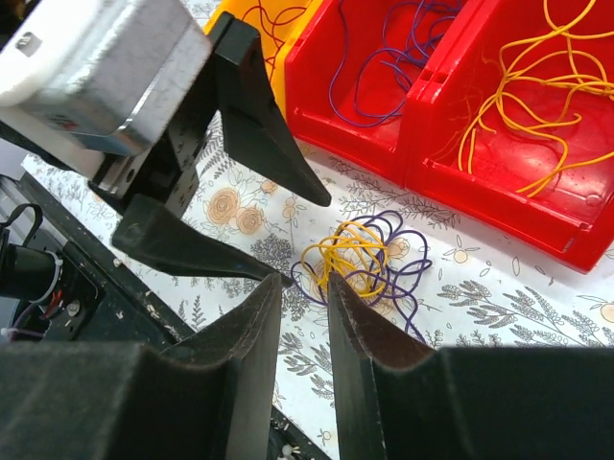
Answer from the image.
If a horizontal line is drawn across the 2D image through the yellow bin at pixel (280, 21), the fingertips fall below it.
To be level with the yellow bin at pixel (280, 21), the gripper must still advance 0.337 m.
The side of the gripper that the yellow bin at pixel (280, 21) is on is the left.
